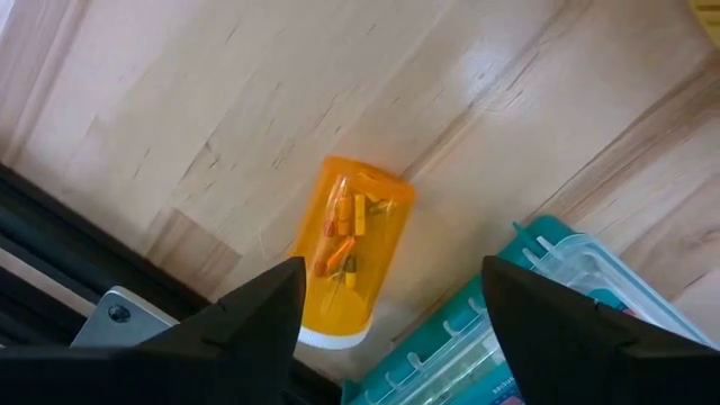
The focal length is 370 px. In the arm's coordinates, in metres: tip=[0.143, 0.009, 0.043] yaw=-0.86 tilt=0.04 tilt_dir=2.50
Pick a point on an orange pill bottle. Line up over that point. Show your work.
Orange pill bottle: at (361, 200)
Going straight down, the gripper lands at: (392, 216)
Error right in the picture ≈ -0.013 m
Error up in the picture ≈ 0.005 m
Picture right, in the arm's axes = (cos(yaw), sin(yaw)) = (cos(-0.86), sin(-0.86)) = (0.652, -0.758)
Picture up, in the arm's axes = (-sin(yaw), cos(yaw)) = (0.758, 0.652)
Move = error right · picture right + error up · picture up = -0.013 · (0.652, -0.758) + 0.005 · (0.758, 0.652) = (-0.005, 0.013) m
Target = tip + move = (0.143, 0.009) + (-0.005, 0.013) = (0.138, 0.022) m
Length of the move = √((-0.005)² + 0.013²) = 0.014 m
Lined up to begin with (within 0.02 m)? 0.014 < 0.02, so yes
